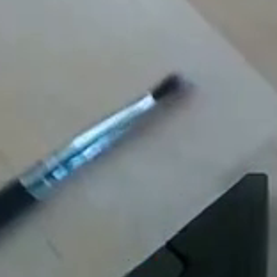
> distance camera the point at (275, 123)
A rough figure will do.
About 12 centimeters from the camera.
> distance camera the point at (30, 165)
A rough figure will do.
About 13 centimeters from the camera.
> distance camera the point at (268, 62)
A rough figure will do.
About 12 centimeters from the camera.
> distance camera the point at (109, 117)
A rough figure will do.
About 13 centimeters from the camera.
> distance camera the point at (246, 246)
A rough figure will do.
About 8 centimeters from the camera.
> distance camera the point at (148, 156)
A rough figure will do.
About 12 centimeters from the camera.
